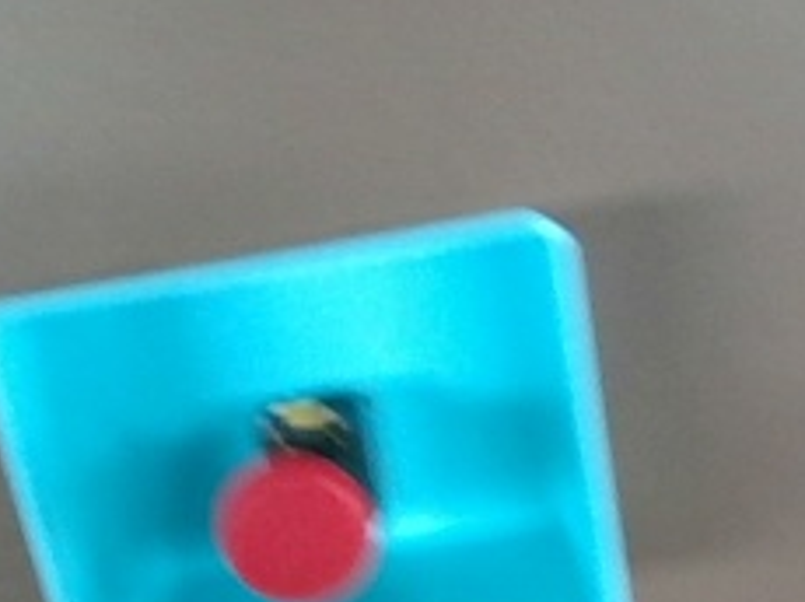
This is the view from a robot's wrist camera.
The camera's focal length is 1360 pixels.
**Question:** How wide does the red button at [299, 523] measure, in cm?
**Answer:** approximately 4.0 cm

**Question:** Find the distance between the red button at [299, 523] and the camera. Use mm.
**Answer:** approximately 323 mm

